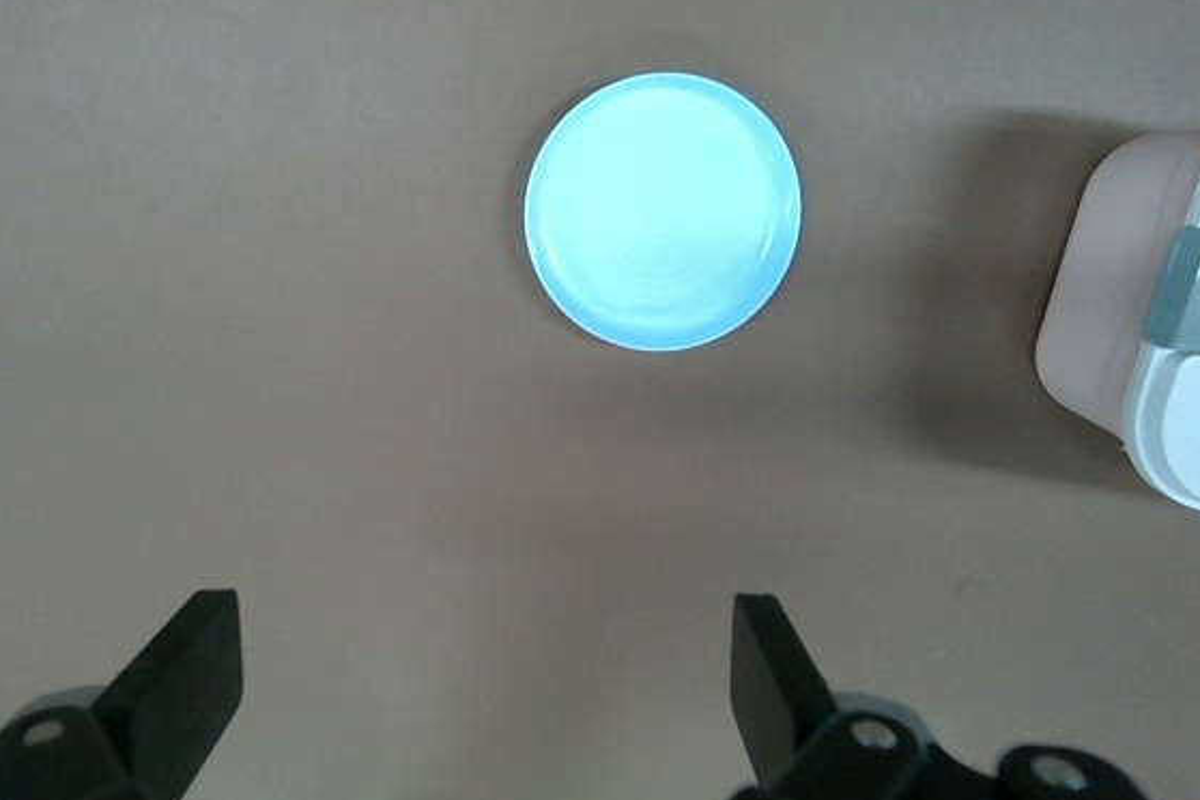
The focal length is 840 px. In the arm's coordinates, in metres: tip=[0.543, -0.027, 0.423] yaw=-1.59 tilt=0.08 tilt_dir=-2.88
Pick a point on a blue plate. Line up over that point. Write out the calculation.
Blue plate: pixel (663, 211)
Spot straight below the gripper: (510, 315)
Error right in the image: about 0.106 m
Error up in the image: about 0.070 m
Image right, in the arm's axes = (cos(yaw), sin(yaw)) = (cos(-1.59), sin(-1.59)) = (-0.019, -1.000)
Image up, in the arm's axes = (-sin(yaw), cos(yaw)) = (1.000, -0.019)
Move = error right * image right + error up * image up = 0.106 * (-0.019, -1.000) + 0.070 * (1.000, -0.019) = (0.068, -0.107) m
New position = tip + move = (0.543, -0.027) + (0.068, -0.107) = (0.611, -0.134) m
Length of the move = sqrt(0.068^2 + (-0.107)^2) = 0.127 m
Already lined up (within 0.02 m)? 0.127 >= 0.02, so no
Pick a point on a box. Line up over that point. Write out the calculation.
Box: pixel (1145, 338)
Spot straight below the gripper: (510, 315)
Error right in the image: about 0.347 m
Error up in the image: about 0.001 m
Image right, in the arm's axes = (cos(yaw), sin(yaw)) = (cos(-1.59), sin(-1.59)) = (-0.019, -1.000)
Image up, in the arm's axes = (-sin(yaw), cos(yaw)) = (1.000, -0.019)
Move = error right * image right + error up * image up = 0.347 * (-0.019, -1.000) + 0.001 * (1.000, -0.019) = (-0.006, -0.347) m
New position = tip + move = (0.543, -0.027) + (-0.006, -0.347) = (0.537, -0.374) m
Length of the move = sqrt((-0.006)^2 + (-0.347)^2) = 0.347 m
Already lined up (within 0.02 m)? 0.347 >= 0.02, so no
